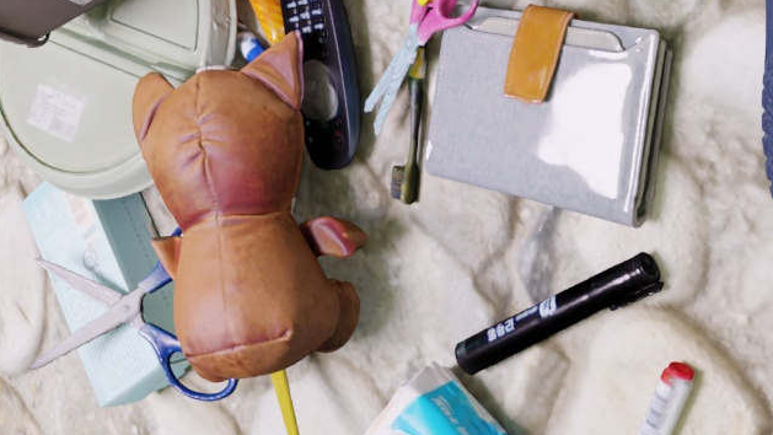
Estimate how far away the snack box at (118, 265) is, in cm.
82.9
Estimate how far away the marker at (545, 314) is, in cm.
61.2
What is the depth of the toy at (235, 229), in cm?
69.3
